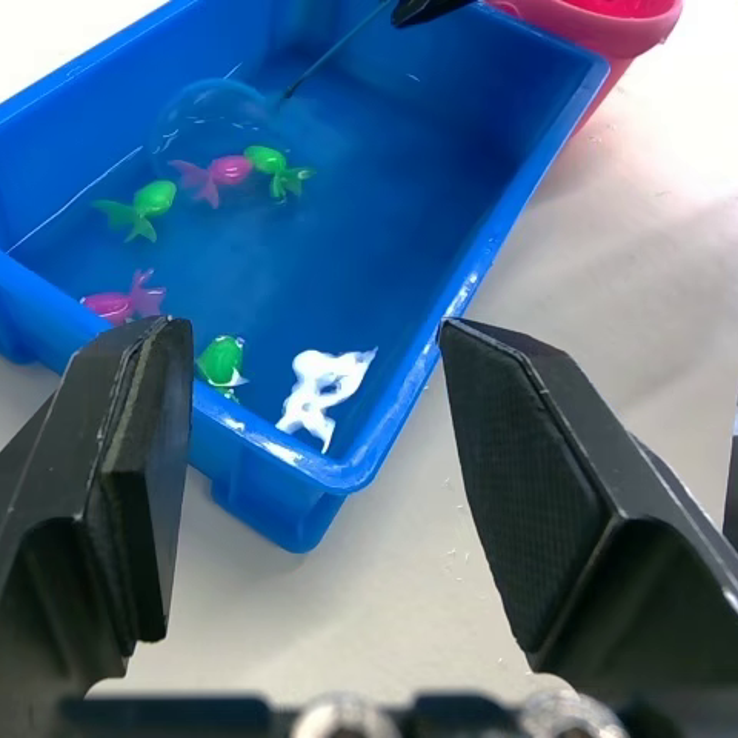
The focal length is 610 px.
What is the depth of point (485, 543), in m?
0.080
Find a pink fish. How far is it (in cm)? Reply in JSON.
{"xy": [229, 169], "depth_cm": 28.9}
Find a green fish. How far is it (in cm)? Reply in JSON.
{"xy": [151, 200], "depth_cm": 26.8}
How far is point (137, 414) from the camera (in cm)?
6.4
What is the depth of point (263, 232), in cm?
28.4
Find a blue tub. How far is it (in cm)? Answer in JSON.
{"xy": [268, 275], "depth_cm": 27.2}
